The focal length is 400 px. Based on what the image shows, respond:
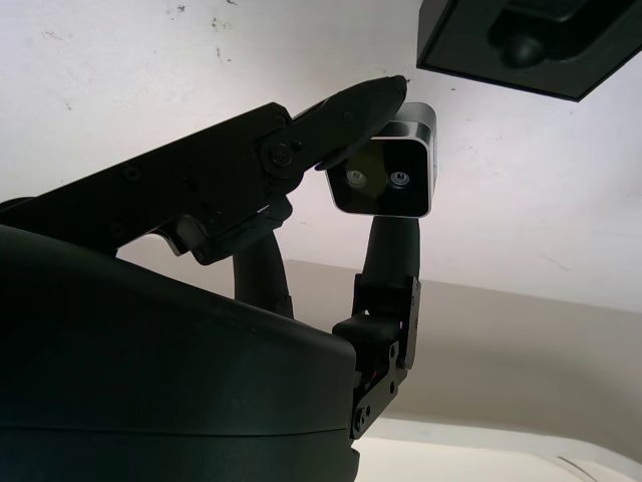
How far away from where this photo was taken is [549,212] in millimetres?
400

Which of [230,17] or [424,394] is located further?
[424,394]

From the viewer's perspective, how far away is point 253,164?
0.089 meters

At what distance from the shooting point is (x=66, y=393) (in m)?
0.049

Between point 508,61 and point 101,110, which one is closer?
point 508,61

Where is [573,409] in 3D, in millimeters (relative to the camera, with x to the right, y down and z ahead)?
(432, 295, 690)

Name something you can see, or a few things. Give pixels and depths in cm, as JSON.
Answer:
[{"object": "box", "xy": [533, 45], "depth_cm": 17.2}]

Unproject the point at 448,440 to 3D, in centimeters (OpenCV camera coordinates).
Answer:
(19.2, 31.8, 62.8)

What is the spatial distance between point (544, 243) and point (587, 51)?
35.8cm

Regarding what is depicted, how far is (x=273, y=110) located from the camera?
0.091 metres

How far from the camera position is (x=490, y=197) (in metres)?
0.385

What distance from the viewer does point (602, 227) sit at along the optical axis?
1.379 feet

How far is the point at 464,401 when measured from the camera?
2.157 ft

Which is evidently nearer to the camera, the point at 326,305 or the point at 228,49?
the point at 228,49

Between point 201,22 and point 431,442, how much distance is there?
64.8 centimetres

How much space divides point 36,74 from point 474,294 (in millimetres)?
675

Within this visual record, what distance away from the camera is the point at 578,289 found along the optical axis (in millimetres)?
660

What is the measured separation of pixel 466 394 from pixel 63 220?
706 millimetres
